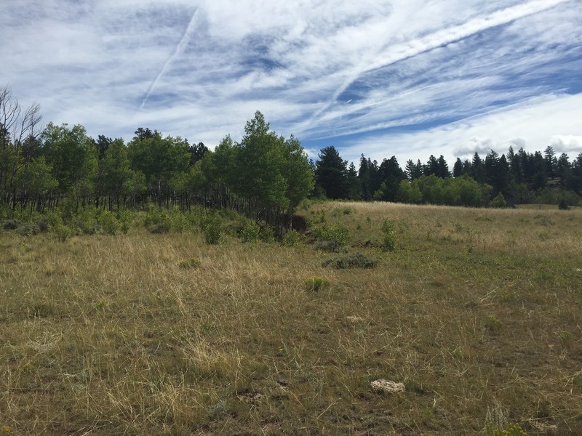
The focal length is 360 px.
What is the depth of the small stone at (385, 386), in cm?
390.2
